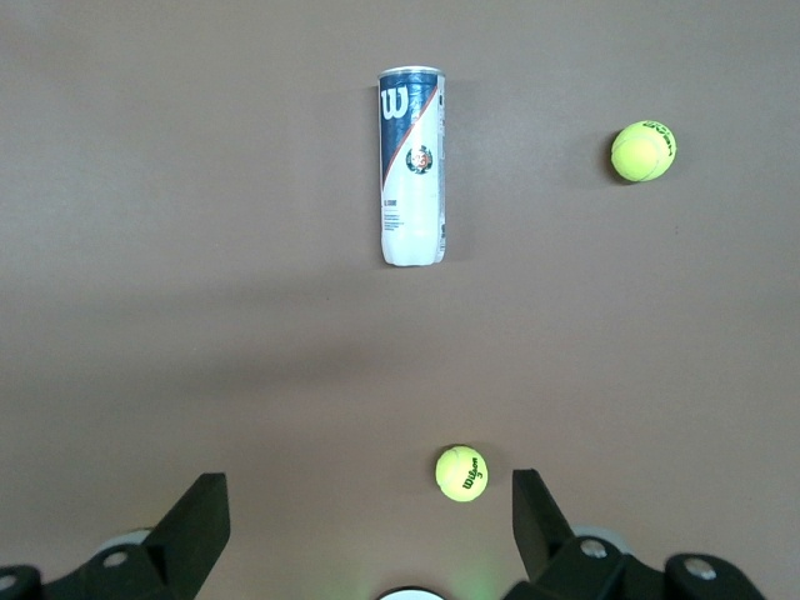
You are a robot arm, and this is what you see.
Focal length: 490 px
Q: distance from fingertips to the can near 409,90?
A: 441 millimeters
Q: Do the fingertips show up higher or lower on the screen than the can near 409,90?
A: lower
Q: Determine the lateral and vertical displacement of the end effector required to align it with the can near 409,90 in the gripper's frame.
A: right 21 millimeters, then up 240 millimeters
